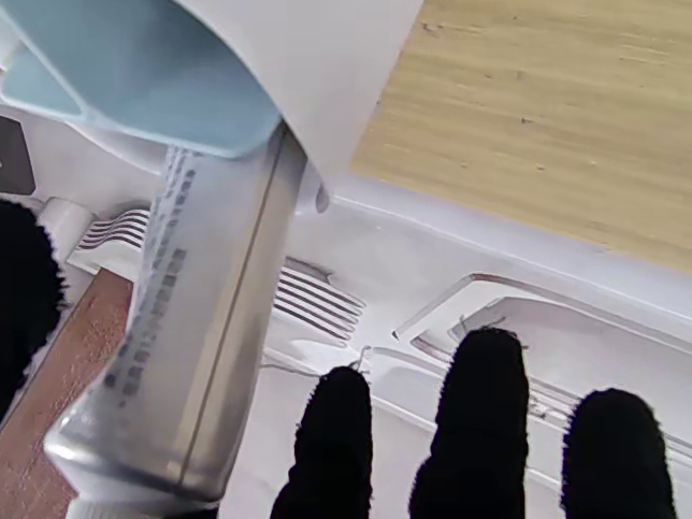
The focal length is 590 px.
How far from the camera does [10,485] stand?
44.1 centimetres

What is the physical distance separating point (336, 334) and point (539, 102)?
0.253 m

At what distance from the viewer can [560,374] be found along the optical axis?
1.429ft

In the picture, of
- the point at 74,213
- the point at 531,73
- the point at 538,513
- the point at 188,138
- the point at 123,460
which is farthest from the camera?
the point at 74,213

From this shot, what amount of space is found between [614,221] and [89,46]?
0.977 feet

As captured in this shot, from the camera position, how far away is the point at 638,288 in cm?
39.7

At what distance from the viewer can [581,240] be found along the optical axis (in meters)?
0.402

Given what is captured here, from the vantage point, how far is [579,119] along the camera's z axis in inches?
10.37

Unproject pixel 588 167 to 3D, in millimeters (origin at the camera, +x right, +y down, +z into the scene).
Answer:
(114, -44, 295)

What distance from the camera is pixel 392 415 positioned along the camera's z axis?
0.446 meters

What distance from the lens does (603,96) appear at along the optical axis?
0.244 meters

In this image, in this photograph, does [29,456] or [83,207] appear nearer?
[29,456]

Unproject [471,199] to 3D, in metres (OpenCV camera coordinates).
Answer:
(0.079, -0.039, 0.391)

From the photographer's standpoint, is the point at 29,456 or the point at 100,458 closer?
the point at 100,458

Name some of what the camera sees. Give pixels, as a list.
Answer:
- toothpaste [203, 322]

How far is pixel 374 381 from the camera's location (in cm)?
45.5

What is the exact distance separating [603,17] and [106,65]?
0.550 feet

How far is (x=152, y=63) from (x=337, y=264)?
37.0 cm
